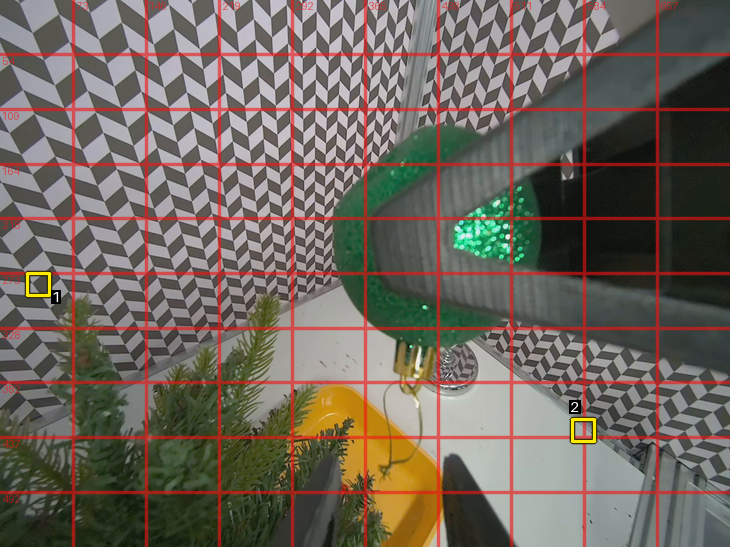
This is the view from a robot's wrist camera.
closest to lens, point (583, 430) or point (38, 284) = point (38, 284)
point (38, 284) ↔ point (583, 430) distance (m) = 0.868
